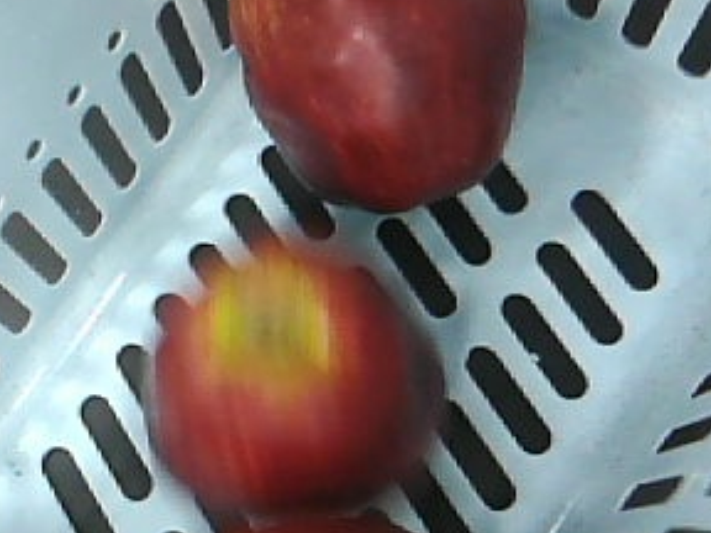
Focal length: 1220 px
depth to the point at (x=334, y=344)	0.292 metres
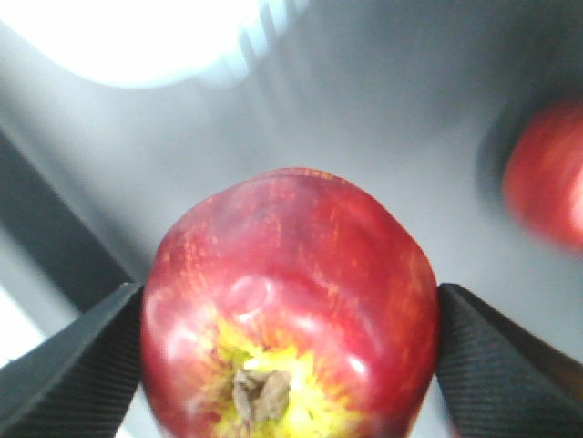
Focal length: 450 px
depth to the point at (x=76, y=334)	0.090 metres
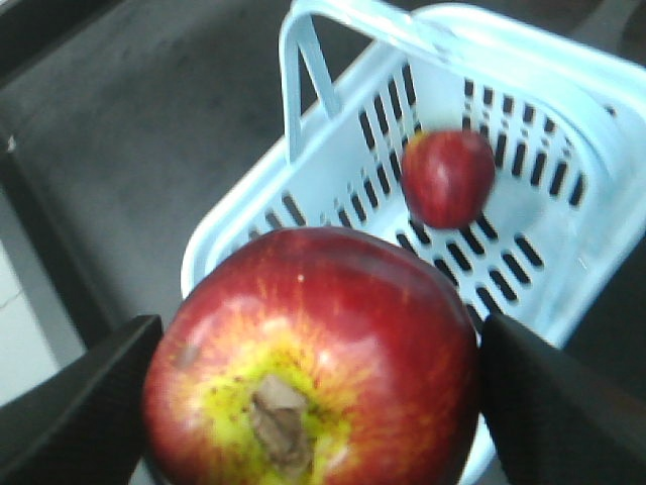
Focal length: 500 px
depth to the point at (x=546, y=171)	0.398 metres
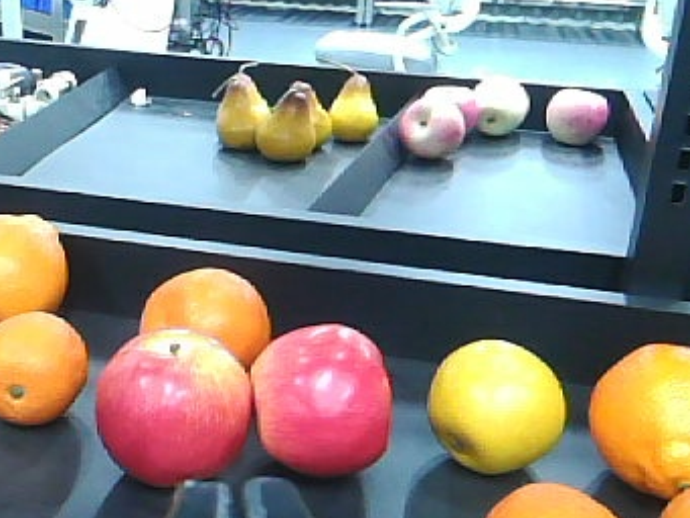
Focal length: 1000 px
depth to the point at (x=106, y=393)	0.578 metres
